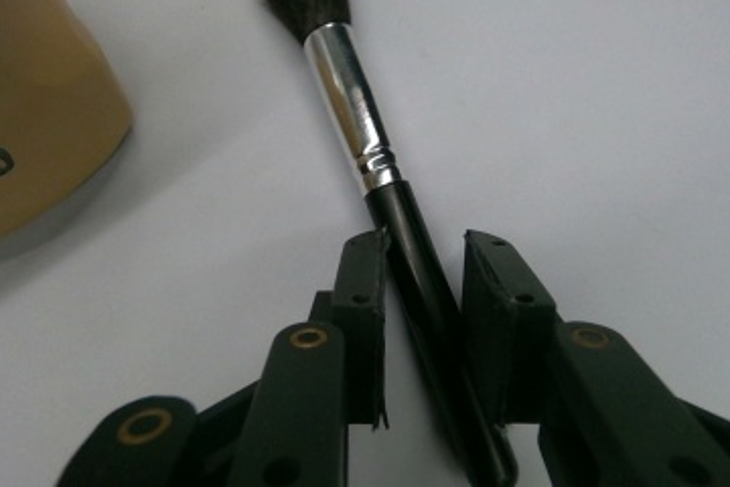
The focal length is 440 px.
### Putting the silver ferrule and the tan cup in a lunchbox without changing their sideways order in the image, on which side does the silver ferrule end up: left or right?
right

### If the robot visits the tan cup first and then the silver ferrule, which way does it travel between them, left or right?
right

